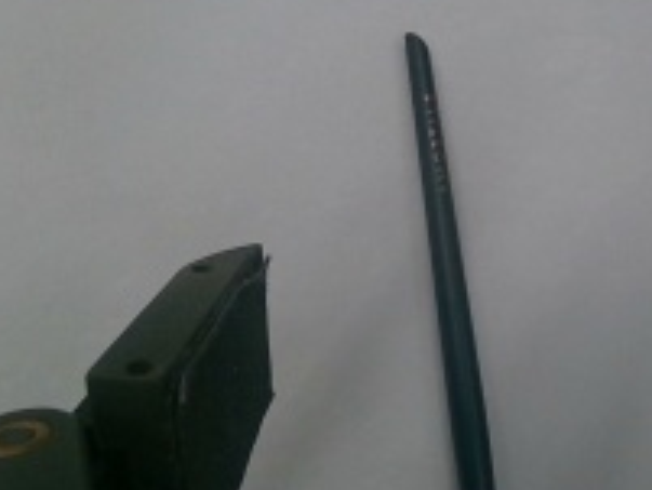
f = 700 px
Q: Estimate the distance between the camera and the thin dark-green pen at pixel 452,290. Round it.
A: 0.15 meters
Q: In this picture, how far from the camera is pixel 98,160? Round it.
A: 0.17 meters
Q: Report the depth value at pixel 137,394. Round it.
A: 0.07 meters
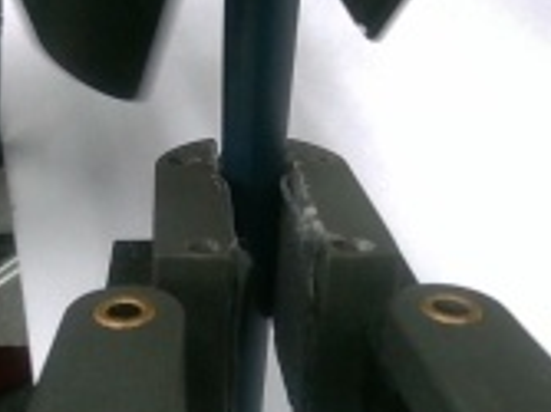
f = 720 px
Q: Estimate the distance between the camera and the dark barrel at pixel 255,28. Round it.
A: 0.09 meters
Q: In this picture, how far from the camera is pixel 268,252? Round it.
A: 0.10 meters
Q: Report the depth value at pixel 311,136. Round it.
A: 0.23 meters
